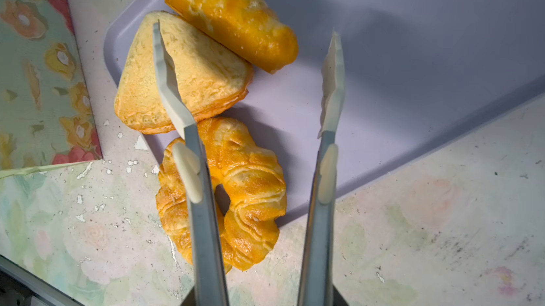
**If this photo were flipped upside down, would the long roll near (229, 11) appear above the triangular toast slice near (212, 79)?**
No.

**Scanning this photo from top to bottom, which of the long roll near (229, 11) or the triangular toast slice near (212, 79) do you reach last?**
The triangular toast slice.

